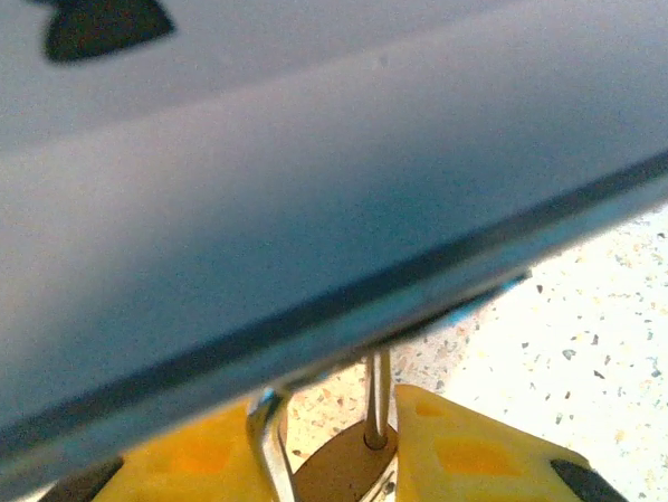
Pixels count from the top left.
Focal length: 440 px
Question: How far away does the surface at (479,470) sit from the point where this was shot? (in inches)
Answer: around 2.8 in

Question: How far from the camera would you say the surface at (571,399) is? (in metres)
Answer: around 0.126 m

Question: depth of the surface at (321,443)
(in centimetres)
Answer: around 10.9 cm

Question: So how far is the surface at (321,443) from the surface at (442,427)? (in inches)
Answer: around 1.8 in

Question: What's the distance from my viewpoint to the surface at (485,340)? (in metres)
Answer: around 0.120 m

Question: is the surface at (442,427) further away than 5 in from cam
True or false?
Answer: false

